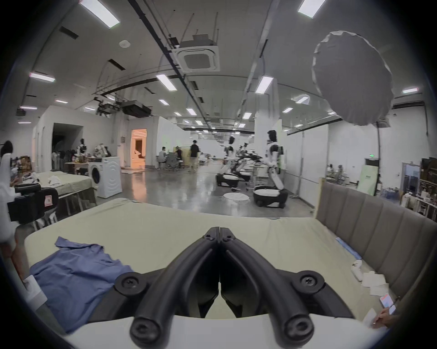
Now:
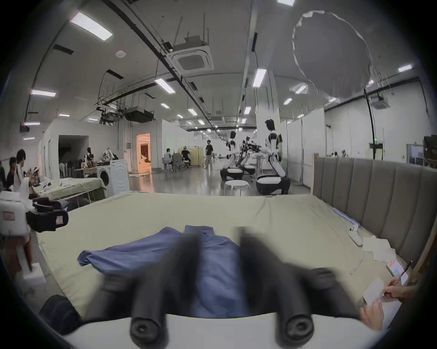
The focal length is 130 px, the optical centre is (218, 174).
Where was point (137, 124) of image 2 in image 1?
[133, 119]
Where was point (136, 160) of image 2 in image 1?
[130, 155]
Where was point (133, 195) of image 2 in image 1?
[125, 206]
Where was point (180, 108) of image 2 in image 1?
[179, 106]
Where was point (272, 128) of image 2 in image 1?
[274, 139]
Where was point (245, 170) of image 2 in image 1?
[241, 177]
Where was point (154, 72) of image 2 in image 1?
[156, 67]
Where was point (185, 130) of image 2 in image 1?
[181, 128]
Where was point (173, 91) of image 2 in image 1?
[174, 88]
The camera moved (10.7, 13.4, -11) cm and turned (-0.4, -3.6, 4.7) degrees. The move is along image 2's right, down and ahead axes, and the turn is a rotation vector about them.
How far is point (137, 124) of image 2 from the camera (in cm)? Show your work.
Match in image 1: (133, 119)
Lens distortion: too large to triangulate
Depth by eye ≈ 688.6 cm
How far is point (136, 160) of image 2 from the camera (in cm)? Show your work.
Match in image 1: (130, 155)
Lens distortion: too large to triangulate
Depth by eye ≈ 714.2 cm
